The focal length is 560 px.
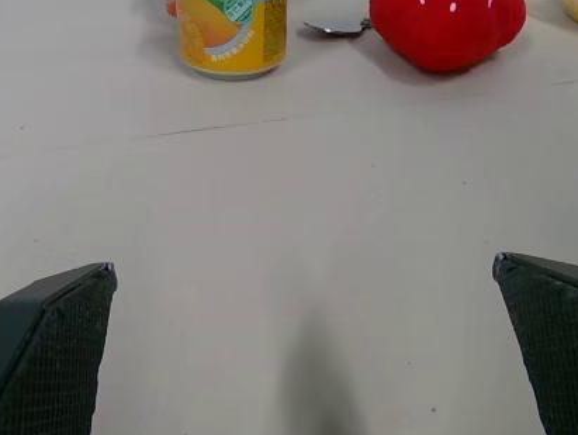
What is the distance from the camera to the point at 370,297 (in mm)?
186

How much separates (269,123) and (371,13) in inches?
4.18

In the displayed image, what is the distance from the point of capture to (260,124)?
0.931 ft

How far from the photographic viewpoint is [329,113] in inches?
11.68

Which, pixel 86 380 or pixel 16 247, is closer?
pixel 86 380

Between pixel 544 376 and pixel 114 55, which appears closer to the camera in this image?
pixel 544 376

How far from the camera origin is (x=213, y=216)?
220 mm

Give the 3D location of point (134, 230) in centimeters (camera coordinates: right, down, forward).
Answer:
(-5.9, 0.5, 21.0)

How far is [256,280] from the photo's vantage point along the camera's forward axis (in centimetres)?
19.0

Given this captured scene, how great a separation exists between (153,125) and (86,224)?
8.3 centimetres

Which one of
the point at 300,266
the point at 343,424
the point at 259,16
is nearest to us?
the point at 343,424

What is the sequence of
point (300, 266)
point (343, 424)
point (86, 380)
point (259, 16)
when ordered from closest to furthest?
point (86, 380) < point (343, 424) < point (300, 266) < point (259, 16)

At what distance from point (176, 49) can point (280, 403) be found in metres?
0.258

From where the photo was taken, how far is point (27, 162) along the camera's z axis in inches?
9.61

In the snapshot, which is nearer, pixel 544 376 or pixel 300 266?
pixel 544 376

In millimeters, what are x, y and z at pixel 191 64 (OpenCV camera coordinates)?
(-54, -86, 311)

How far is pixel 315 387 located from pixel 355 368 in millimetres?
14

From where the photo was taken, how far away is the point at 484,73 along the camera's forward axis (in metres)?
0.340

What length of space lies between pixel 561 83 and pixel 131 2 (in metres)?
0.299

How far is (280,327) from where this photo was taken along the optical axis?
17.4 centimetres

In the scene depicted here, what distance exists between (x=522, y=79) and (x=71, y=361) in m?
0.328

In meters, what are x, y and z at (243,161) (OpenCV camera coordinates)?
(-0.021, -0.026, 0.257)

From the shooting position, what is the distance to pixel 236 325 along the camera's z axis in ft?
0.568
